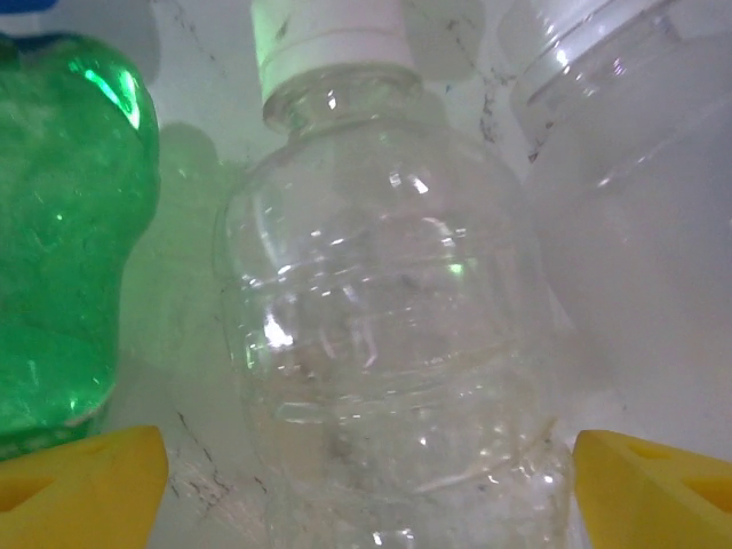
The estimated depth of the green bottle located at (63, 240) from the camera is 8.7 centimetres.
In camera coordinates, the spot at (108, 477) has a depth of 7.4 centimetres.
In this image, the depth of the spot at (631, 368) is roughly 12.8 centimetres.
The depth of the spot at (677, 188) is 12.7 centimetres.
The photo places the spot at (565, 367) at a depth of 12.7 centimetres.
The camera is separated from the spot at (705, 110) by 12.6 centimetres.
